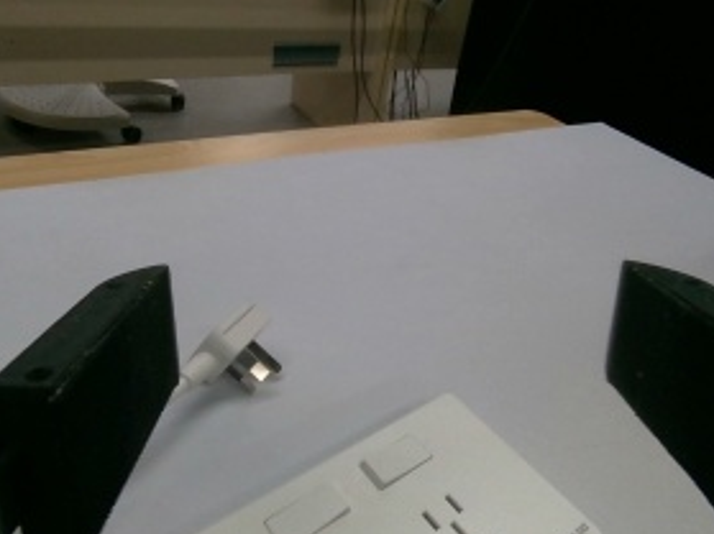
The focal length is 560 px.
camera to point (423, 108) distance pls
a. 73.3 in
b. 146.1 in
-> a.
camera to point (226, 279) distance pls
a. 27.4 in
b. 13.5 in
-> b.
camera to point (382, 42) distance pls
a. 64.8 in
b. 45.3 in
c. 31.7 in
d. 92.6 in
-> a.
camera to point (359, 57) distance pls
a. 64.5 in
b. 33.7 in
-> a.
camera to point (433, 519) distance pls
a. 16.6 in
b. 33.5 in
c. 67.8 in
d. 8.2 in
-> d.
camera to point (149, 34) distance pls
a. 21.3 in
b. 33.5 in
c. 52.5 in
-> c.
